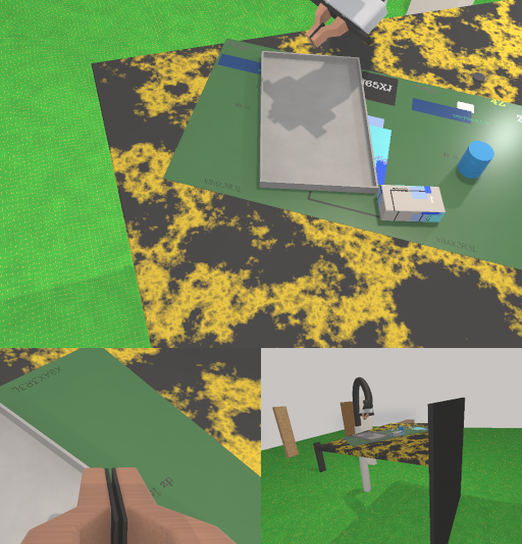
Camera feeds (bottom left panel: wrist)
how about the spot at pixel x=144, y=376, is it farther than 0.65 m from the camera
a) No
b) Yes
a)
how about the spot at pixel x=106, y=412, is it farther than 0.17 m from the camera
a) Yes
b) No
a)
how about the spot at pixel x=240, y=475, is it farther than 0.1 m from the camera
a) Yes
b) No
a)
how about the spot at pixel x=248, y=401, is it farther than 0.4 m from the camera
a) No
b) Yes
a)
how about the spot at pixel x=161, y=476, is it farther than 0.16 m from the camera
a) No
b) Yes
b)
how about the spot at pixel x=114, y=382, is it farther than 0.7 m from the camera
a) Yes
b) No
b)
